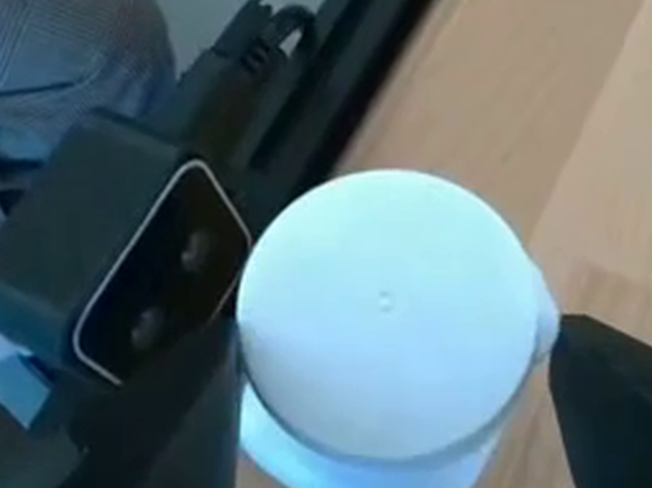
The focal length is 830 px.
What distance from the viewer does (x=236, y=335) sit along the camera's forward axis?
9.6cm

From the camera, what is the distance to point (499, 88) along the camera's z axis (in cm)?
20.7

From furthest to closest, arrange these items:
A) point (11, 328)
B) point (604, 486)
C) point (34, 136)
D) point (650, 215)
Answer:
point (34, 136), point (650, 215), point (11, 328), point (604, 486)

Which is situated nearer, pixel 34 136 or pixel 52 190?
pixel 52 190

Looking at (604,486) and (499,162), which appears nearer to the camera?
(604,486)

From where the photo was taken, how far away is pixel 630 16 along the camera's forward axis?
0.210 m

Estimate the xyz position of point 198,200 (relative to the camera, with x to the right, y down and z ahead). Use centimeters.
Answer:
(-2.4, -0.8, 15.5)

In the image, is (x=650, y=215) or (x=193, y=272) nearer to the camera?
(x=193, y=272)

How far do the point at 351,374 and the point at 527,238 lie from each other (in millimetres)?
100

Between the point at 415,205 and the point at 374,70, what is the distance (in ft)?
0.367

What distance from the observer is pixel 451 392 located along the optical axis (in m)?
0.100

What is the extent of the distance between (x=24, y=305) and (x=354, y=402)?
69 mm

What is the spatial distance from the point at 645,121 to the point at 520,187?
3.5 centimetres

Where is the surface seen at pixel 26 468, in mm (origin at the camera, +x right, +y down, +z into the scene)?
(-24, 18, 66)

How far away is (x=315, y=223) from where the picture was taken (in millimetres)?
108

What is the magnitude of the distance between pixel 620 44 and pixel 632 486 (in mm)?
149

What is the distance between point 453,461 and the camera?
101 mm

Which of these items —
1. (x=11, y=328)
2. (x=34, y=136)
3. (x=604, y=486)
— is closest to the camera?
(x=604, y=486)

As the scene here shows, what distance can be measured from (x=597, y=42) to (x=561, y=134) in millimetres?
29

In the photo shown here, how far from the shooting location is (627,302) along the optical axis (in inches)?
7.09

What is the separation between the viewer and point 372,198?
10.9 cm

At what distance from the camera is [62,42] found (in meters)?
0.632

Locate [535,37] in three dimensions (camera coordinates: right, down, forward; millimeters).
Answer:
(55, -54, 212)
